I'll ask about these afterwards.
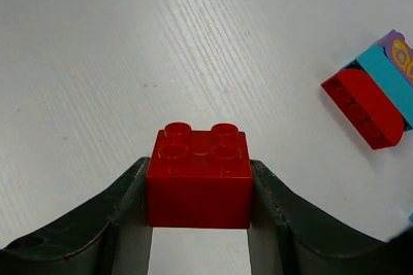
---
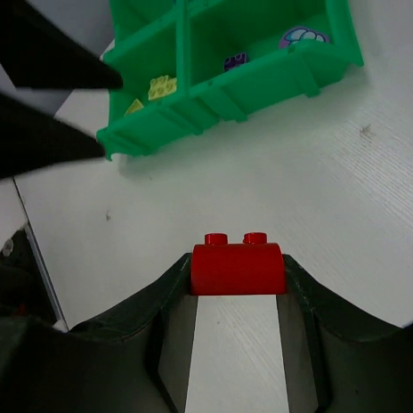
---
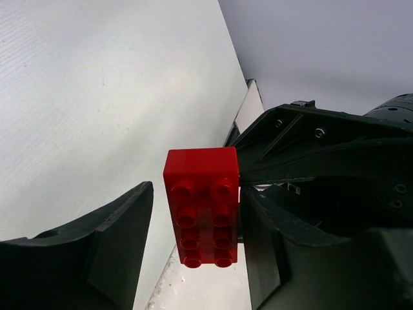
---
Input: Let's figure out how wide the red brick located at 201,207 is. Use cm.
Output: 3.4 cm
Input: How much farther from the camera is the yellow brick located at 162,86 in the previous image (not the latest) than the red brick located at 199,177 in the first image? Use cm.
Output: 35.9 cm
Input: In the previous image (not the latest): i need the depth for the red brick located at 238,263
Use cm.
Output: 12.0 cm
